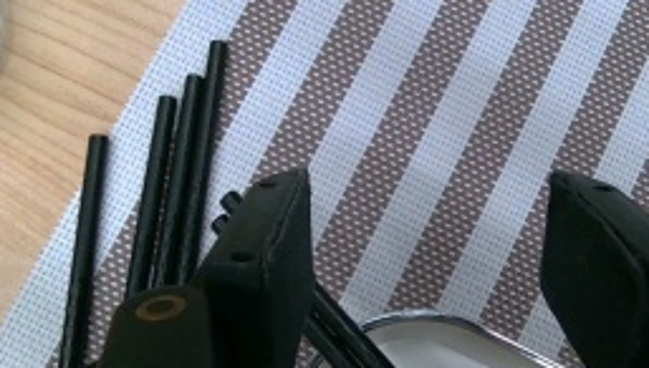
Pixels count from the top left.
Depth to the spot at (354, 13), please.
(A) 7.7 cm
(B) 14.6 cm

B

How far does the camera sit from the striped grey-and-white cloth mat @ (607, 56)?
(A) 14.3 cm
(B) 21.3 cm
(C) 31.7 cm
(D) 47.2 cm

A

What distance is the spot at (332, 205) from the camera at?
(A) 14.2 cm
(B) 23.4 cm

A

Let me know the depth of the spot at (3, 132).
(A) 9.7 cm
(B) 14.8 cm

B

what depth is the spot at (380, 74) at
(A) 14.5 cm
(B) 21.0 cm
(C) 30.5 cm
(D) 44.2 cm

A

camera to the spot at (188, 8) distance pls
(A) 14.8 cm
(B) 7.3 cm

A

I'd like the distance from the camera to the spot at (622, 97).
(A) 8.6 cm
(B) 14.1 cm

B

